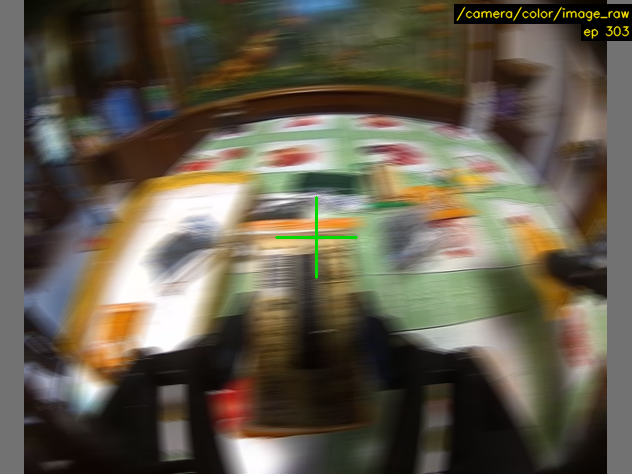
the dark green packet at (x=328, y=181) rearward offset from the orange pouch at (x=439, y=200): 5.4 cm
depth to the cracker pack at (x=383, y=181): 28.0 cm
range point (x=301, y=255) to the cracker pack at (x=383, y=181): 21.0 cm
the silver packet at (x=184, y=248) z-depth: 21.9 cm
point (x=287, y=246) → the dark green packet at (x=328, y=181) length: 20.9 cm
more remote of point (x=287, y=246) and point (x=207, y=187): point (x=207, y=187)
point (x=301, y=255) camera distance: 12.0 cm
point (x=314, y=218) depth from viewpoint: 27.4 cm
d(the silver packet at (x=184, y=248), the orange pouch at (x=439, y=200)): 31.6 cm
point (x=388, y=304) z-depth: 18.7 cm
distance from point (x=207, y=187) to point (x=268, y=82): 107.3 cm
